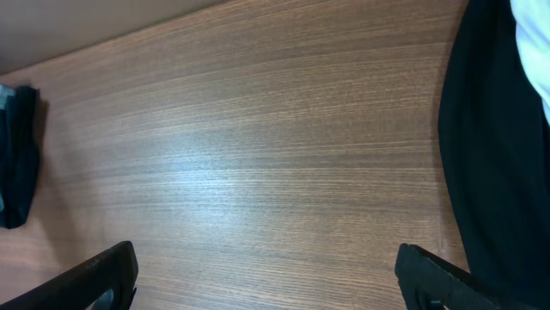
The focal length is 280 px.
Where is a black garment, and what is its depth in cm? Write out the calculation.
Location: (20, 160)
Edges: (19, 88), (19, 226)
Apparent size = 226 − 88 = 138 px
Actual size ≈ 24.8 cm
Distance from the camera = focal length × actual size / apparent size = 280 × 24.8 / 138 = 50.3 cm
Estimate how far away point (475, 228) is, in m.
0.23
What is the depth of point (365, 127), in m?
0.29
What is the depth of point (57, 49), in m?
0.49
